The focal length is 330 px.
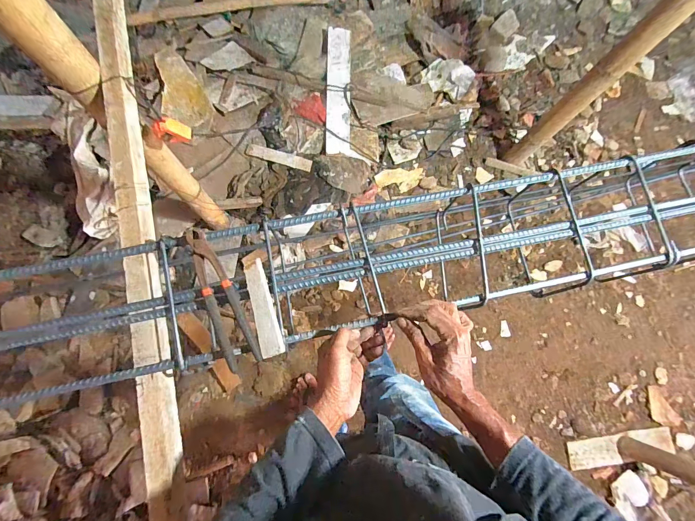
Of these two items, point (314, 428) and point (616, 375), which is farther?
point (616, 375)

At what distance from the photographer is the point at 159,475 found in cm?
45.4

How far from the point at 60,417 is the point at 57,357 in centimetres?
22.3

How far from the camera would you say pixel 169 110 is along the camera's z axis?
4.018 feet

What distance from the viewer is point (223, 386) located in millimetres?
1247

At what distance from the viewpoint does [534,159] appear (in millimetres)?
1455

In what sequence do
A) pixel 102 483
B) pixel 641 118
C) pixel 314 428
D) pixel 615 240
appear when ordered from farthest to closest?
pixel 641 118 > pixel 615 240 > pixel 102 483 > pixel 314 428

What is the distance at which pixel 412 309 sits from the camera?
1.611ft

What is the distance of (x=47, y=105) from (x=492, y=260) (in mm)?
1775

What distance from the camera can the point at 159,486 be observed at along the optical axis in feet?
1.475

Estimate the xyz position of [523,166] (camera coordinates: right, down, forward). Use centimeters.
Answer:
(77.2, -41.0, 145.8)

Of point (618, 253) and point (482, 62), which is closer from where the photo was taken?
point (618, 253)

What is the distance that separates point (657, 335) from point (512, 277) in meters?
0.564

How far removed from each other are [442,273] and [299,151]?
2.514 feet

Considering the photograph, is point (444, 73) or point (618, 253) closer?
point (618, 253)

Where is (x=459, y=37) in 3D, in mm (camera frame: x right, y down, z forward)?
(529, -1050, 1564)

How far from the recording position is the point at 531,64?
1.588 m

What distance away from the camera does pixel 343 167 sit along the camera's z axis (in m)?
1.364

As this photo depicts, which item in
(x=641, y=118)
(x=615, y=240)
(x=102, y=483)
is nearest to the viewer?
(x=102, y=483)

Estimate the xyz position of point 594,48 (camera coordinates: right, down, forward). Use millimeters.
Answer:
(1167, -1002, 1572)

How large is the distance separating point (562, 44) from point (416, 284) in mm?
1379

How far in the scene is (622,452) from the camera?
1.185 m

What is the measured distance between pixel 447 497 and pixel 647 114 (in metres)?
1.983
